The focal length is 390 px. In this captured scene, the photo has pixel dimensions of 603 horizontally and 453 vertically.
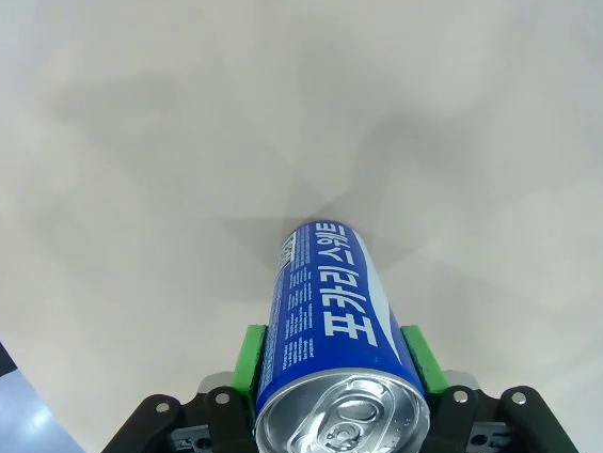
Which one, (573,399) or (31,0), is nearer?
(31,0)

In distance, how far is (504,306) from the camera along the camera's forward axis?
9.21 inches

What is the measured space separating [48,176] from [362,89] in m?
0.20

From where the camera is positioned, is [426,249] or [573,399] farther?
[573,399]

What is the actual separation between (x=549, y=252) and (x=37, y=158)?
1.116 ft

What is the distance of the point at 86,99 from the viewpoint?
195mm

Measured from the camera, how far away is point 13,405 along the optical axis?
4.783 feet

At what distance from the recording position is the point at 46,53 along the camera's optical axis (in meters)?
0.18

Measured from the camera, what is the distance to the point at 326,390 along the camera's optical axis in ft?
0.31

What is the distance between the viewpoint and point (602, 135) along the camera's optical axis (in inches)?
7.69

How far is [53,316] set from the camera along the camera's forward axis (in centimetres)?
24.2

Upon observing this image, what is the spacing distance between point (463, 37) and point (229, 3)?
0.418 feet

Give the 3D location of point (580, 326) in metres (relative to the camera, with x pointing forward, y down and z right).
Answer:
(0.241, 0.077, 0.218)

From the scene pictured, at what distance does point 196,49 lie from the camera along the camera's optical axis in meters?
0.19

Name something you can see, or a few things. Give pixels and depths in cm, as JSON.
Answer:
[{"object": "can", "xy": [334, 325], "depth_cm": 11.1}]

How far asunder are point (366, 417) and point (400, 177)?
14.1 cm

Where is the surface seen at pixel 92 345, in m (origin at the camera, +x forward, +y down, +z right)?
(0.249, 0.087, -0.155)

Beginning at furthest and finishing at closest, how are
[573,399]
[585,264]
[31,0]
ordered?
[573,399] > [585,264] > [31,0]
